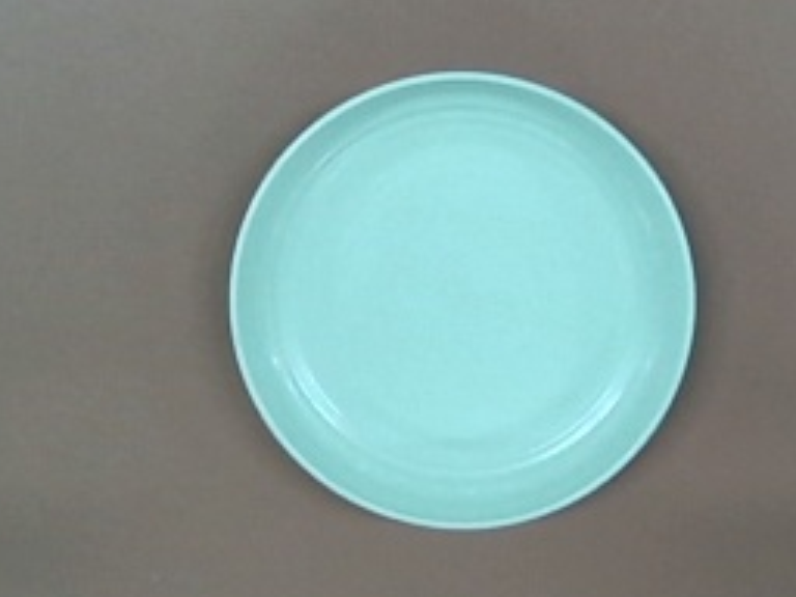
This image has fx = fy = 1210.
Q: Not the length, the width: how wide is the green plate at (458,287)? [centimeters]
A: 19.8 cm
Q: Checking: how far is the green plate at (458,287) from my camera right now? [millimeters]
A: 529 mm
